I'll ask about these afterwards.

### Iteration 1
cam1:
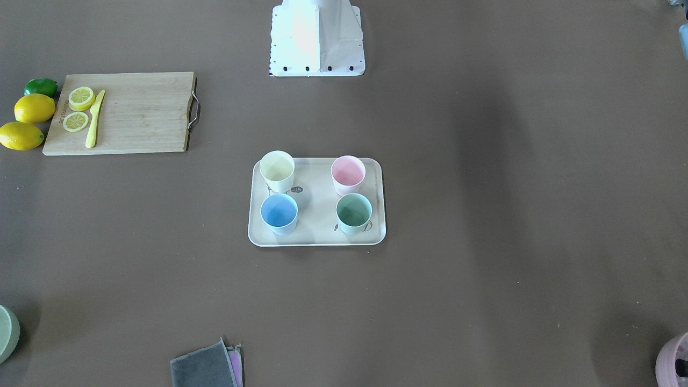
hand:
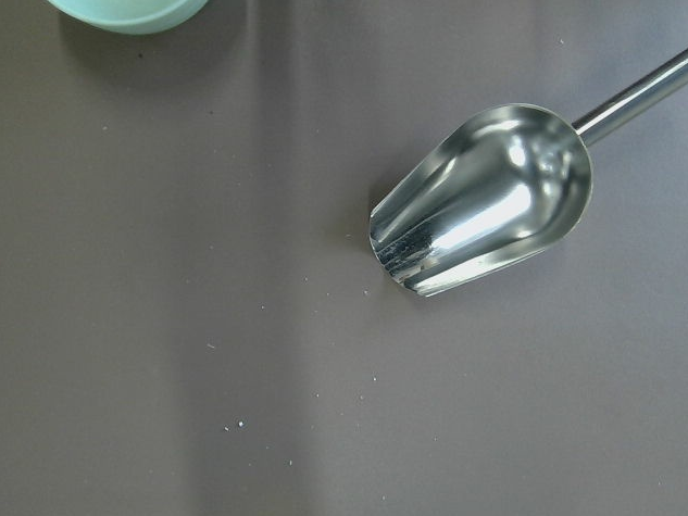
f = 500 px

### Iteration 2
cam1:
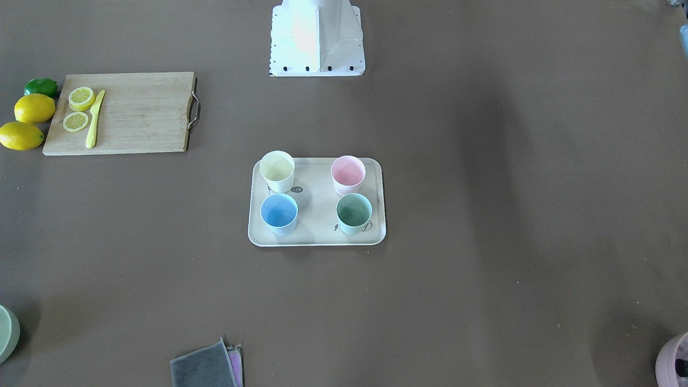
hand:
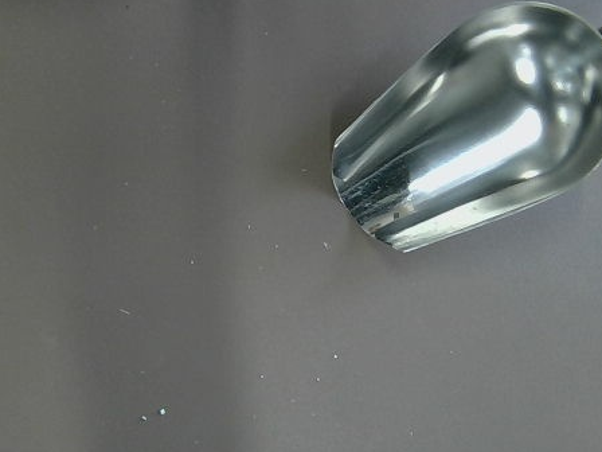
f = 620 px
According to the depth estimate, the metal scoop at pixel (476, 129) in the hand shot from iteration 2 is 32.1 cm from the camera.
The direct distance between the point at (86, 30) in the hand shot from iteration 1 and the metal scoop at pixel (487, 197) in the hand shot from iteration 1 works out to 30.7 cm.
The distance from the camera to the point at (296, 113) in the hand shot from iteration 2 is 34.0 cm.
